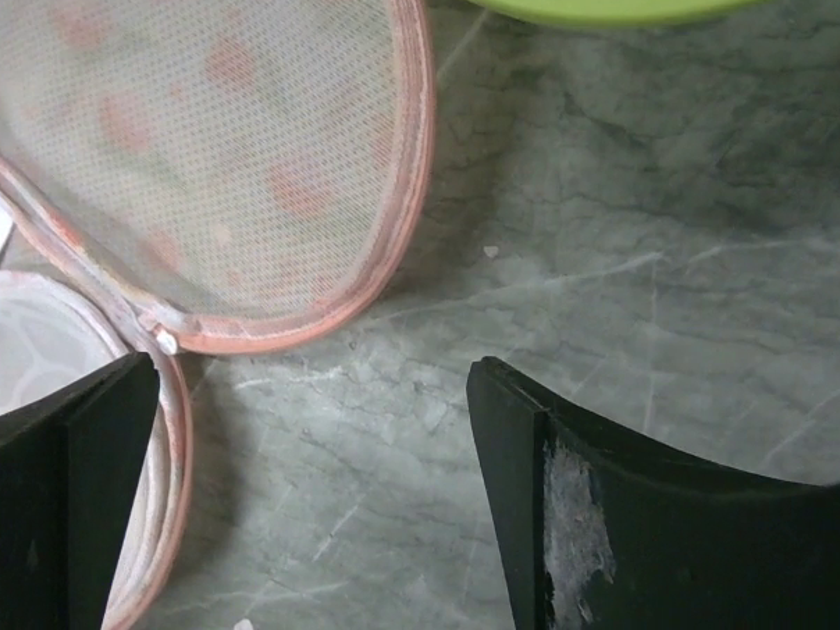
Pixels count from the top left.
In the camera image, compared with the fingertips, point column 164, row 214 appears higher.
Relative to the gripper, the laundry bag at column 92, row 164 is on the left.
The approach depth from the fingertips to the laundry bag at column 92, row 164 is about 11.6 centimeters.
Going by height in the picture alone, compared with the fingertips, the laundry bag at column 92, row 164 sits higher.
